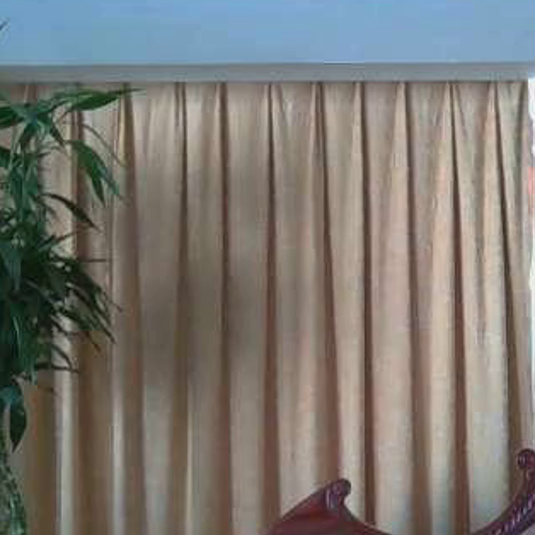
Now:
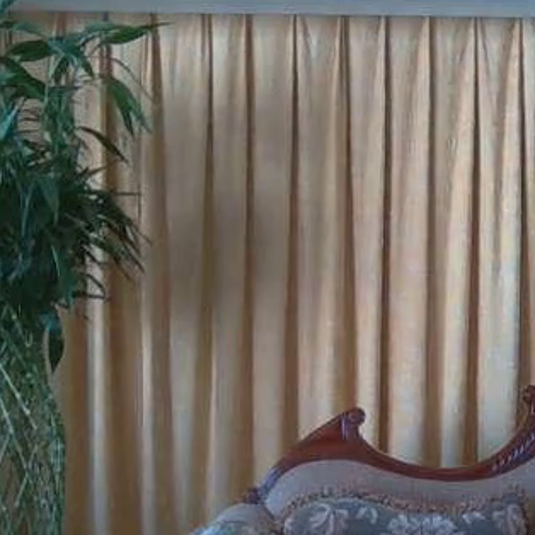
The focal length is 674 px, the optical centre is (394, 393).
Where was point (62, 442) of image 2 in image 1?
[22, 526]
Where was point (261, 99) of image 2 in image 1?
[236, 164]
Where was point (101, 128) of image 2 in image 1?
[71, 196]
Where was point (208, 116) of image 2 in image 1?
[182, 182]
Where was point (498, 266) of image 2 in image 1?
[483, 326]
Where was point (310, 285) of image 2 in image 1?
[290, 350]
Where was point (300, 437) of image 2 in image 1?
[282, 511]
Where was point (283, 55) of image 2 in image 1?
[258, 120]
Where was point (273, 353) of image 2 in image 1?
[252, 422]
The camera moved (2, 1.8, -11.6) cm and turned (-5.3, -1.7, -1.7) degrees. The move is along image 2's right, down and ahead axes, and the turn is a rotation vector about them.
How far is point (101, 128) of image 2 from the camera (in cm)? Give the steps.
Match in image 1: (71, 196)
Lens distortion: small
Without the rotation = (71, 196) rotated by (5.3, 1.7, 1.7) degrees = (92, 120)
Parallax in x = 92 - 101 = -9 px, too small to triangulate
Estimated depth ≈ 257.0 cm
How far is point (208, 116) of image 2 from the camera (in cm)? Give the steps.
Match in image 1: (182, 182)
Lens distortion: small
Without the rotation = (182, 182) rotated by (5.3, 1.7, 1.7) degrees = (204, 107)
Parallax in y = 107 - 116 = -9 px, too small to triangulate
Estimated depth ≈ 258.5 cm
